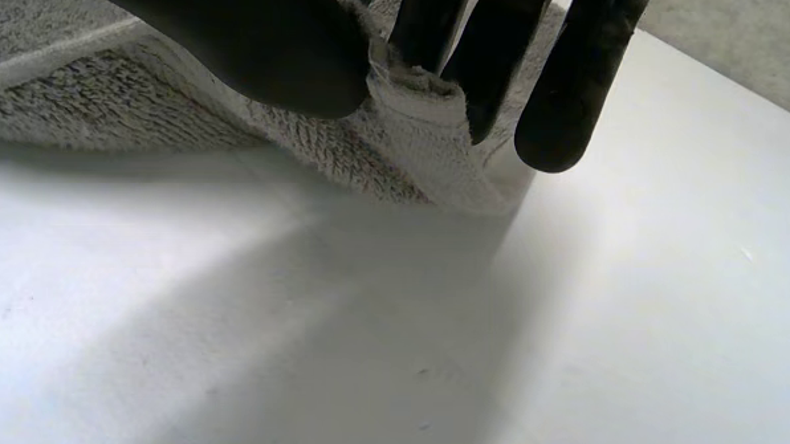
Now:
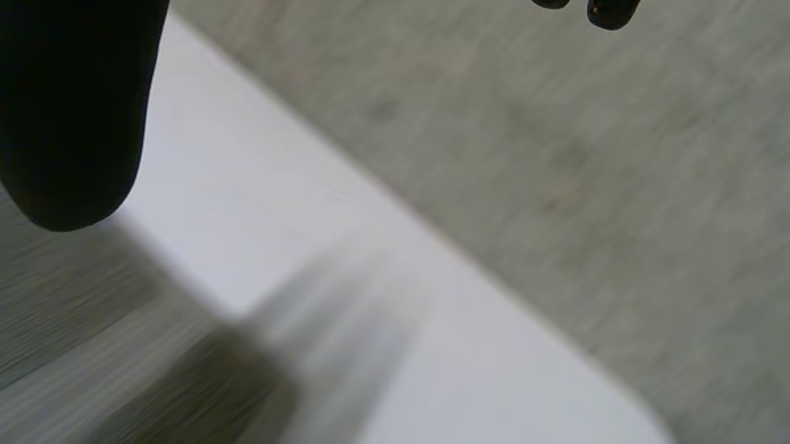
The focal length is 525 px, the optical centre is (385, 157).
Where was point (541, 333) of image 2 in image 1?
out of view
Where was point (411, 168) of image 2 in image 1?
[712, 23]
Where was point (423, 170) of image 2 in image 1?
[727, 22]
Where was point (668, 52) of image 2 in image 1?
out of view
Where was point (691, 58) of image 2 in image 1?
out of view
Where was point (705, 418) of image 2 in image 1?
out of view
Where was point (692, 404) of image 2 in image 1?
out of view
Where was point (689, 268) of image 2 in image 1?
out of view
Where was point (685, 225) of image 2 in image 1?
out of view
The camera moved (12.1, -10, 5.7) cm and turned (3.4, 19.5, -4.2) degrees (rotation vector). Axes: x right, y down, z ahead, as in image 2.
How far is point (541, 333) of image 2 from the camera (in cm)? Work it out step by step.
In image 1: out of view, so can't triangulate
Depth ≈ 54.2 cm
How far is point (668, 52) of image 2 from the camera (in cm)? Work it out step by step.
In image 1: out of view, so can't triangulate
Depth ≈ 47.0 cm
